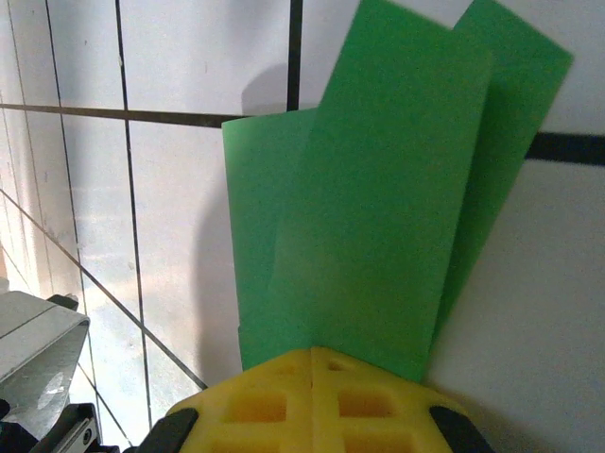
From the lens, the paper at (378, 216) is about 2.8 inches away.
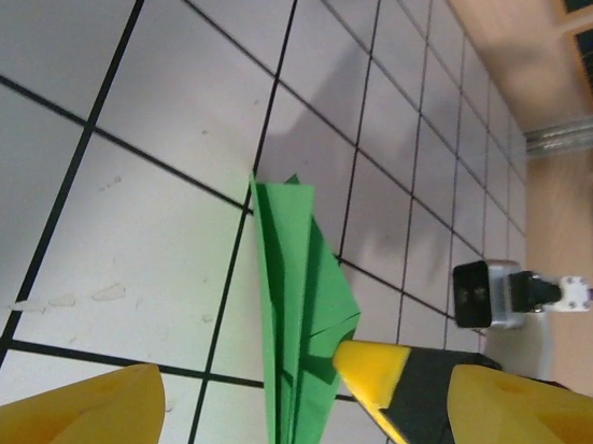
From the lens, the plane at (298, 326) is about 8.6 inches away.
